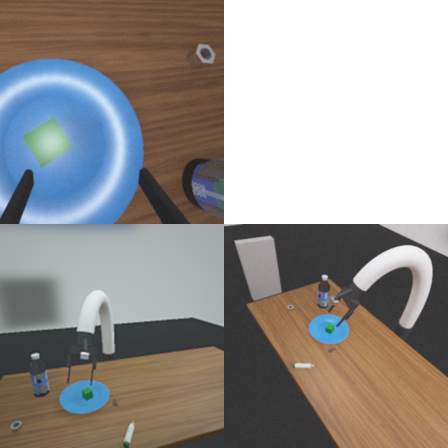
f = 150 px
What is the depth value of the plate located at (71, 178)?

The z-distance from the camera to the plate located at (71, 178) is 0.167 meters.

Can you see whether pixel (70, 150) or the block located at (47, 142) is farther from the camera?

Of the two, pixel (70, 150) and the block located at (47, 142), the farther is pixel (70, 150).

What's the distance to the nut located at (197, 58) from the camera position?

The nut located at (197, 58) has a depth from the camera of 0.268 meters.

